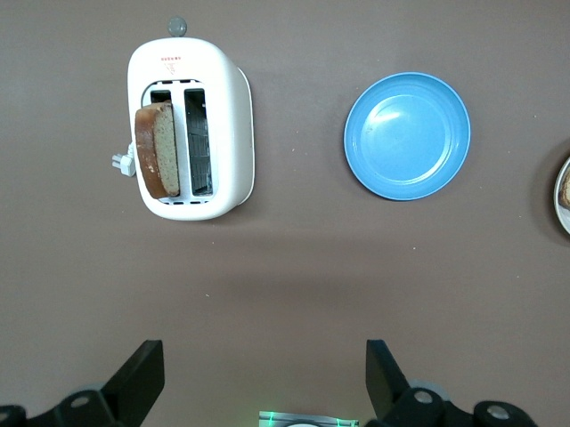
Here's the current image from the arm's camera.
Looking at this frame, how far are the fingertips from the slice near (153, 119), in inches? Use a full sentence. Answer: Right now, the slice near (153, 119) is 11.1 in from the gripper tips.
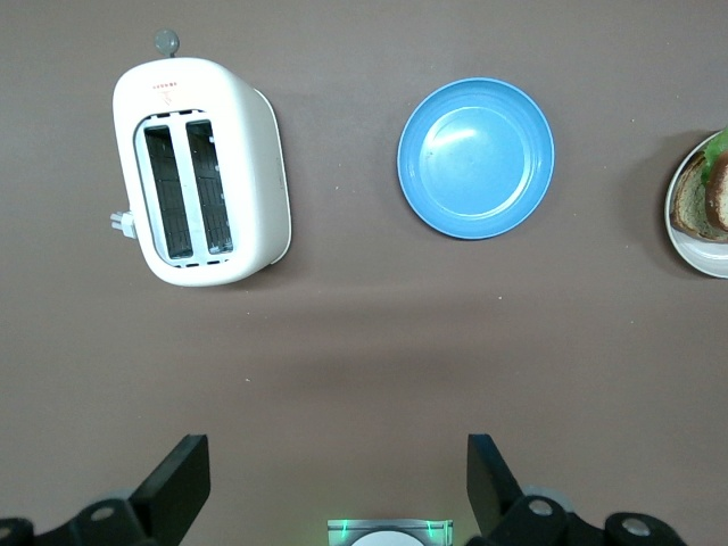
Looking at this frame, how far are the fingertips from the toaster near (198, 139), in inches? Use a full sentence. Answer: Right now, the toaster near (198, 139) is 14.8 in from the gripper tips.
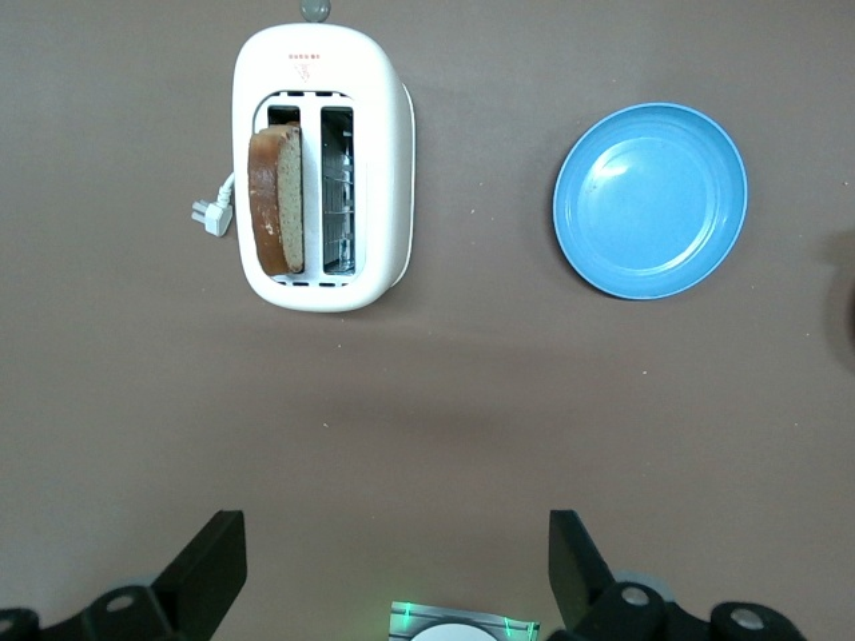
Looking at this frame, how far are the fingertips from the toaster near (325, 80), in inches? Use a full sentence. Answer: Right now, the toaster near (325, 80) is 13.3 in from the gripper tips.
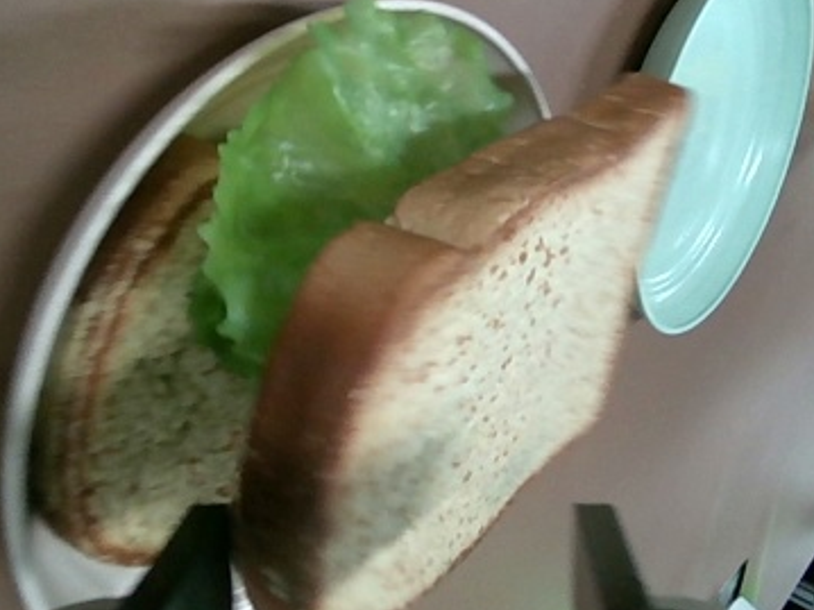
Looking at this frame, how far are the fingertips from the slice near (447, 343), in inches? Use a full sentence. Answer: Right now, the slice near (447, 343) is 1.6 in from the gripper tips.
